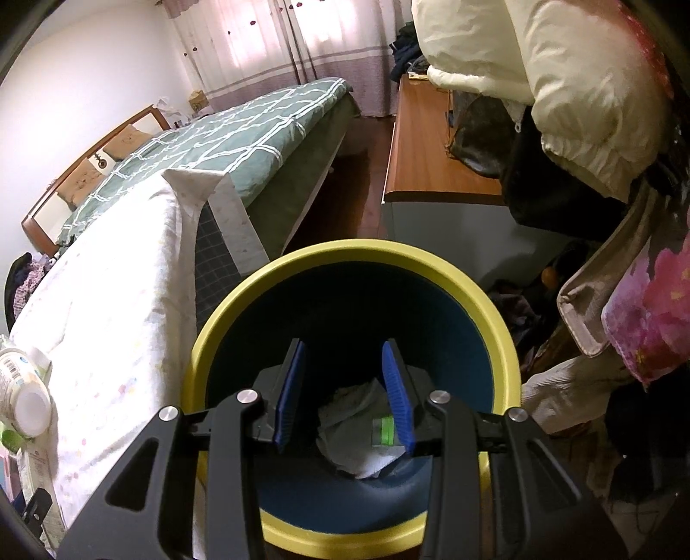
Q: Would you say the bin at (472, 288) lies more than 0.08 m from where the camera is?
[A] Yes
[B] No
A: [A]
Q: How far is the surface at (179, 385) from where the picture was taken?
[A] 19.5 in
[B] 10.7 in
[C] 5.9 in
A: [C]
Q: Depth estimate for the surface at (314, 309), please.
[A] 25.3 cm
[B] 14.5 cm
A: [A]
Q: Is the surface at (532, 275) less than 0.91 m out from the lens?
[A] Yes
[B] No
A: [A]
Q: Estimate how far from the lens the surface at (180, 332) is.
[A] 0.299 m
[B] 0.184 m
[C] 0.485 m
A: [B]
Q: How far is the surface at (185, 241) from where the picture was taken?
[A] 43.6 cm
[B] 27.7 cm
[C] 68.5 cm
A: [B]
